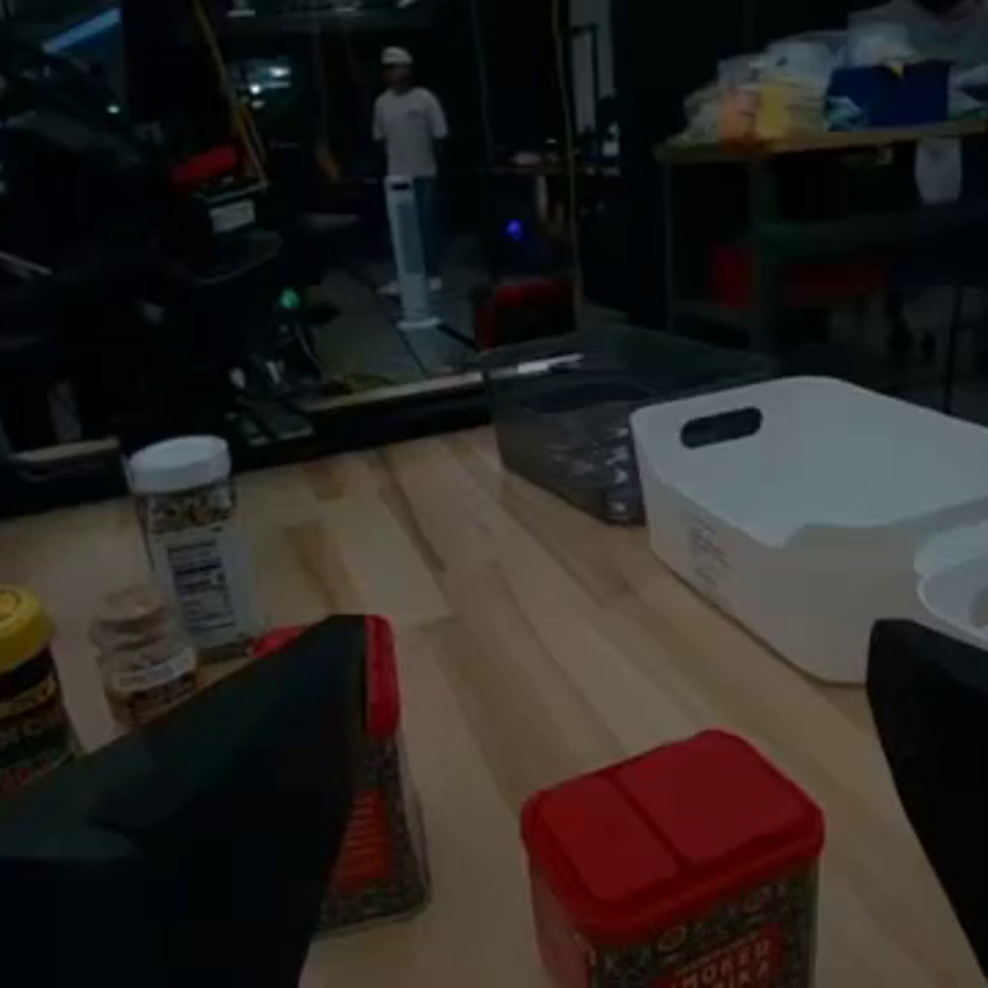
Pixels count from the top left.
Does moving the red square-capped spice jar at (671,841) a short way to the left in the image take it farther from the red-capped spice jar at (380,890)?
no
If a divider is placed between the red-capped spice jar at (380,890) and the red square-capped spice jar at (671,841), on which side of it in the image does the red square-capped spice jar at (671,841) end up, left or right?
right
